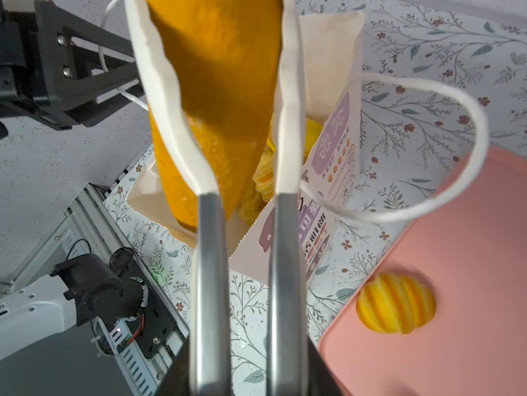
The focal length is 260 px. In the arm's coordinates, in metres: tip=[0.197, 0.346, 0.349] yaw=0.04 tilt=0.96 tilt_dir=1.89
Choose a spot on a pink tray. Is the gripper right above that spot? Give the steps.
Pink tray: pixel (516, 362)
Spot straight below the gripper: (330, 329)
Offset right in the picture ≈ 0.199 m
Offset up in the picture ≈ -0.031 m
Picture right, in the arm's axes = (cos(yaw), sin(yaw)) = (cos(0.04), sin(0.04)) = (0.999, 0.040)
Picture up, in the arm's axes = (-sin(yaw), cos(yaw)) = (-0.040, 0.999)
Move = offset right × picture right + offset up × picture up = 0.199 × (0.999, 0.040) + (-0.031) × (-0.040, 0.999) = (0.200, -0.023) m
New position = tip + move = (0.197, 0.346) + (0.200, -0.023) = (0.397, 0.323) m
Length of the move = √(0.200² + (-0.023)²) = 0.201 m
Lined up (within 0.02 m)? 0.201 ≥ 0.02, so no
